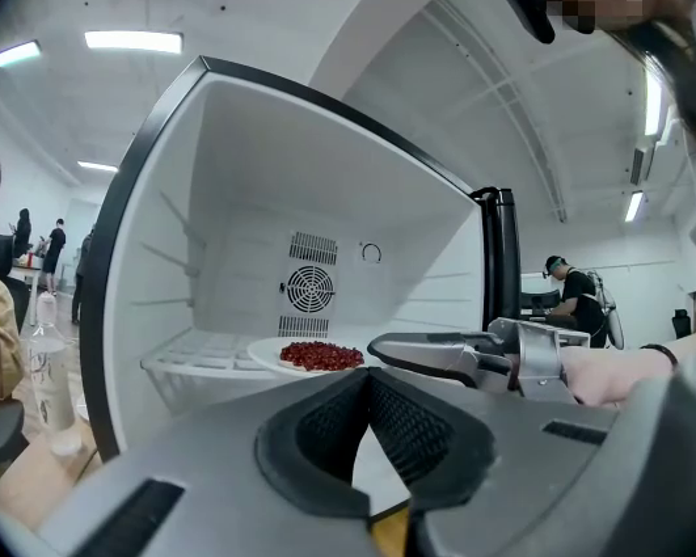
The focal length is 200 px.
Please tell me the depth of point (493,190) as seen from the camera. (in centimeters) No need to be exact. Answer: 25 cm
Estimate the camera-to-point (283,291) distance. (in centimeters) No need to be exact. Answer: 33 cm
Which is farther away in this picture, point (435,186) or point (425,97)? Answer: point (425,97)
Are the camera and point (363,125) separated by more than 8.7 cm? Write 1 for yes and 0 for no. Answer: 1
